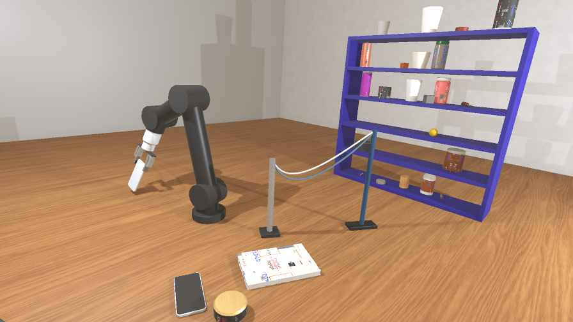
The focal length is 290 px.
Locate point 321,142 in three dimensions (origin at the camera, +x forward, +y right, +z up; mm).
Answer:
(2733, 333, 177)

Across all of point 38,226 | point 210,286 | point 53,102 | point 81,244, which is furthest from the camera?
point 53,102

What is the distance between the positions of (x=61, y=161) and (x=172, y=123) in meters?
0.987

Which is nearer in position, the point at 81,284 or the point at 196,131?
the point at 81,284

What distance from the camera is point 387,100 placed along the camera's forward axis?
5.016 feet

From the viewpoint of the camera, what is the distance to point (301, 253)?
987 mm

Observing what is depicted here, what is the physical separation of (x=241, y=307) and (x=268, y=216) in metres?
0.405

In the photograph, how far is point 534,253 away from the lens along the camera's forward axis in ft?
3.582

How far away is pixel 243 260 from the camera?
929mm

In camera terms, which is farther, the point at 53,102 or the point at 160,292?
the point at 53,102

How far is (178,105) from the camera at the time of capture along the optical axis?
3.575 feet

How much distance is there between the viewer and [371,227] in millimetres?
1198

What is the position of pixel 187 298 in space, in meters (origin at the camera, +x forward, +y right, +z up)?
(0.774, -0.264, -0.366)

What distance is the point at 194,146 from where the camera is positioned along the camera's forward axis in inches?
44.27

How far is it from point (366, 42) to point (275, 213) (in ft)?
3.722

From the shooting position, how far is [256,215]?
1.261 m

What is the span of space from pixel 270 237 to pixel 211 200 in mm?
273
